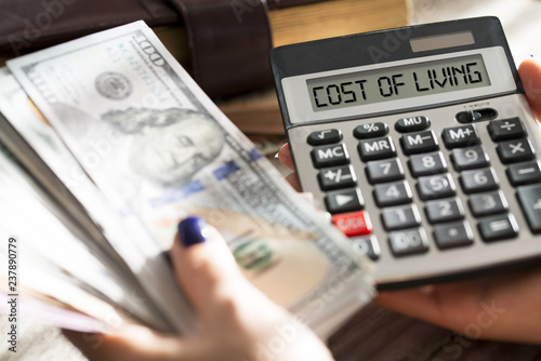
Find the depth of the number key at [469, 158]. Use a full sentence.
The image puts the number key at [469, 158] at a depth of 38.8 cm.
Taking depth into account, what's the distance between the number key at [469, 158] and the us dollar banknote at [189, 168]? Use a full sentence.
The number key at [469, 158] and the us dollar banknote at [189, 168] sit about 11.8 cm from each other.
What distance separates the red calculator key at [353, 223] from the camera? Use a full sentence.
The red calculator key at [353, 223] lies at roughly 36.6 cm from the camera.
how long is the thing, the red calculator key at [353, 223]
Use a full sentence.
The longest visible dimension of the red calculator key at [353, 223] is 1.6 cm.
